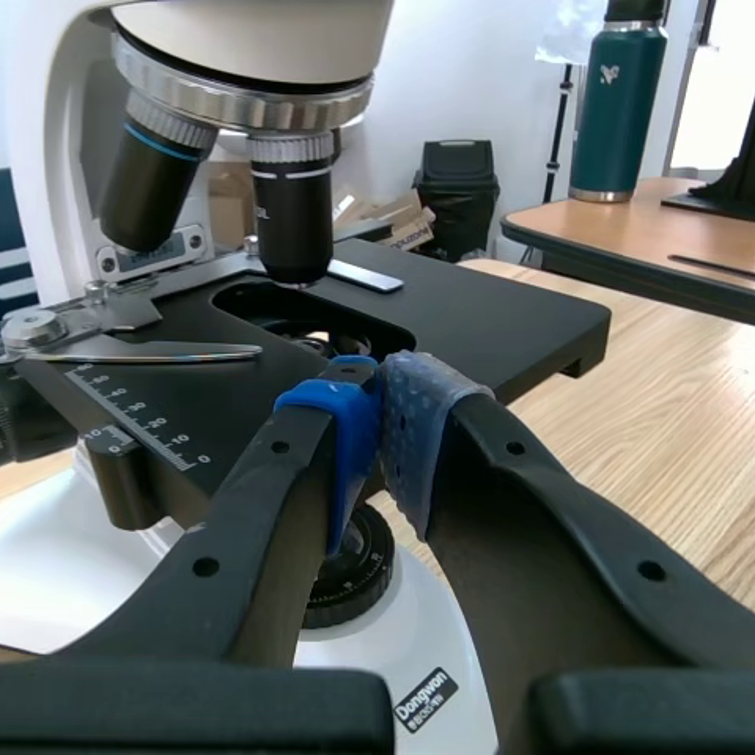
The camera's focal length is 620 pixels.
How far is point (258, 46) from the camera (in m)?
0.134
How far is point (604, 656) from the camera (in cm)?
6.9
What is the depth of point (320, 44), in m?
0.138
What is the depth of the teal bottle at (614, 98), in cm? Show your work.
Actual size ~ 9.6 cm
Edges: (586, 93), (652, 105)
Size in the image = sqrt((652 - 586)**2 + (105 - 93)**2) = 67 px
Distance from the camera = focal length * actual size / size in the image = 620 * 9.6 / 67 = 88.8 cm
